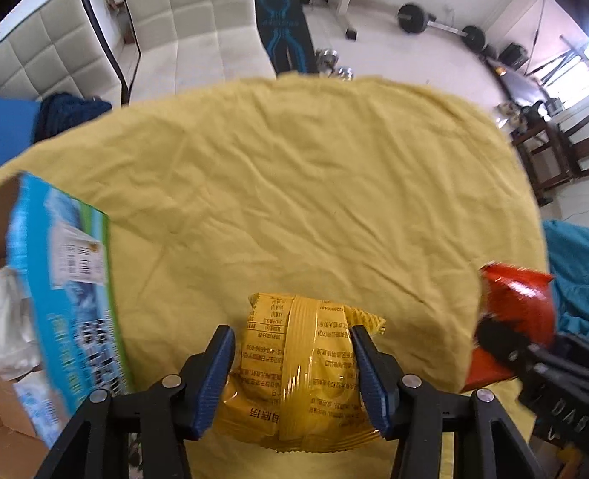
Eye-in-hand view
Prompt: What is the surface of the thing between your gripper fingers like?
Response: It is shiny and crinkled.

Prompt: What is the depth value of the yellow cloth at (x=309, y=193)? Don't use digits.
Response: Twenty-two centimetres.

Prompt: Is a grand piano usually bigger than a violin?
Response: Yes, a grand piano is much bigger than a violin.

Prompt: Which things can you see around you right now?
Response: Gripper fingers, a shiny yellow packet, a yellow cloth, a red packet, an open box and a tiled floor.

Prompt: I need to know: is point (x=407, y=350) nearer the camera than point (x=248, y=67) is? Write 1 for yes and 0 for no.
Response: 1

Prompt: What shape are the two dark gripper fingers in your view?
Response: They are long and narrow, with slanted sides.

